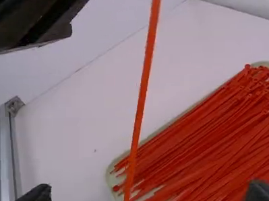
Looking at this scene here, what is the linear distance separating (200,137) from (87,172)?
22.0 centimetres

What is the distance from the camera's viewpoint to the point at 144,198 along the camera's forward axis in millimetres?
408

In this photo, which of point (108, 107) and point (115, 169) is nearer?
point (115, 169)

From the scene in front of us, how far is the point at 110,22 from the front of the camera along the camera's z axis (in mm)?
783

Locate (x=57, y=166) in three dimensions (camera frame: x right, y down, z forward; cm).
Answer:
(-15.5, 13.4, 54.4)

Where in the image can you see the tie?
(142,97)

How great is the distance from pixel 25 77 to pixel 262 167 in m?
0.649

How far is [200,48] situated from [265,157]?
1.117 feet

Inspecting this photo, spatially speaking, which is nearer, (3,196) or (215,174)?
(215,174)

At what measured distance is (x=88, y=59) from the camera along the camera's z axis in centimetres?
80.8

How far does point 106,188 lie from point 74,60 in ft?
1.478

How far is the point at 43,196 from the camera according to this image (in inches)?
3.44

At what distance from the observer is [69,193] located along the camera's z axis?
479 millimetres

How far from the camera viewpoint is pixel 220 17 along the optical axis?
2.268 feet

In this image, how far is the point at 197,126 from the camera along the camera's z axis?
1.496 feet

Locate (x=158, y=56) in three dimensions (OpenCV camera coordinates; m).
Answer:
(0.063, -0.115, 0.681)

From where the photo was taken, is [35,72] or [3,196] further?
[35,72]

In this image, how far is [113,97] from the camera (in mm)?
632
